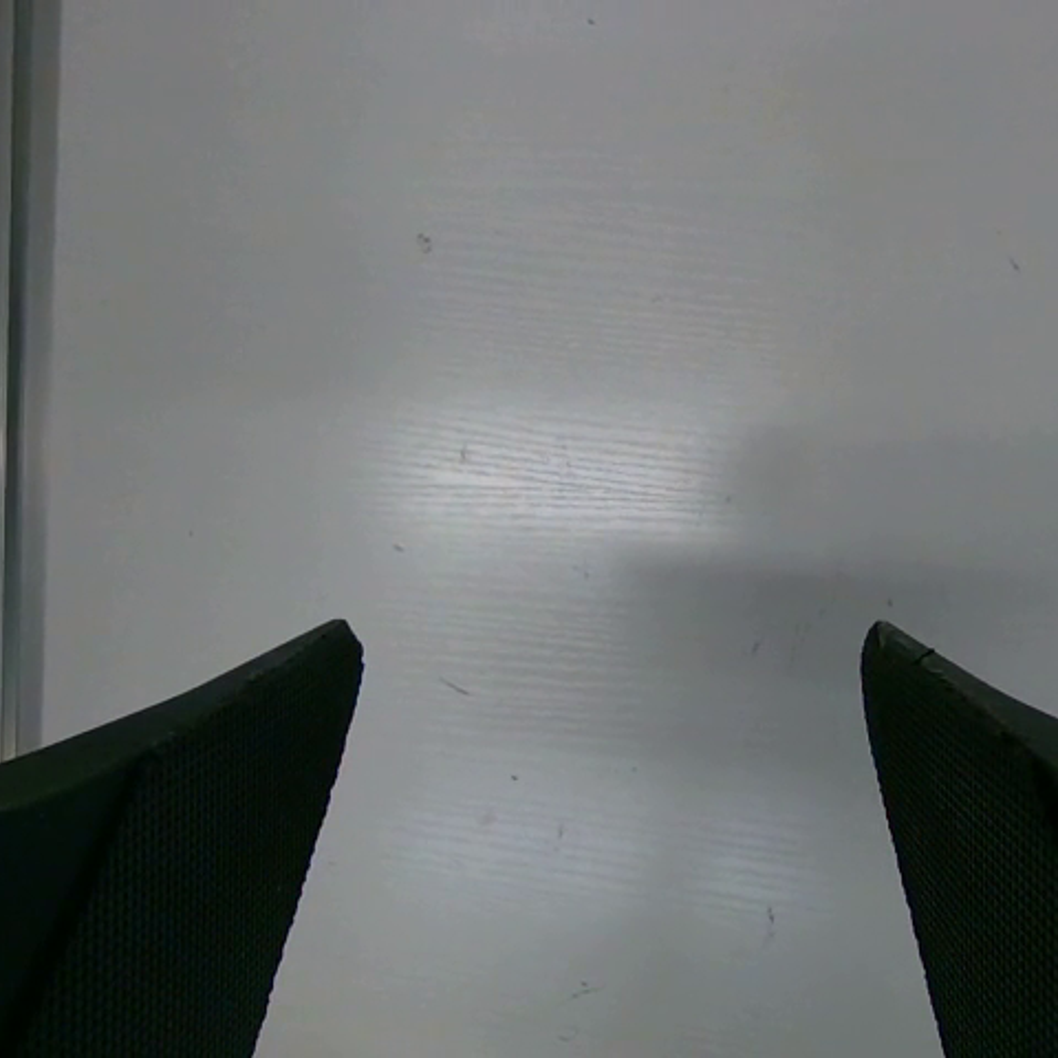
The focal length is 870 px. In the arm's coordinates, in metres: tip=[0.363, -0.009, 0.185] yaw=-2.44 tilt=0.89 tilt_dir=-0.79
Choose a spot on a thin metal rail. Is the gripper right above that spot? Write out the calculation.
Thin metal rail: pixel (20, 375)
Spot straight below the gripper: (671, 581)
Gap right in the picture ≈ -0.272 m
Gap up in the picture ≈ 0.082 m
Picture right, in the arm's axes = (cos(yaw), sin(yaw)) = (cos(-2.44), sin(-2.44)) = (-0.764, -0.645)
Picture up, in the arm's axes = (-sin(yaw), cos(yaw)) = (0.645, -0.764)
Move = gap right × picture right + gap up × picture up = -0.272 × (-0.764, -0.645) + 0.082 × (0.645, -0.764) = (0.261, 0.113) m
Goal = tip + move = (0.363, -0.009) + (0.261, 0.113) = (0.624, 0.104) m
Length of the move = √(0.261² + 0.113²) = 0.284 m
Lined up (within 0.02 m)? 0.284 ≥ 0.02, so no
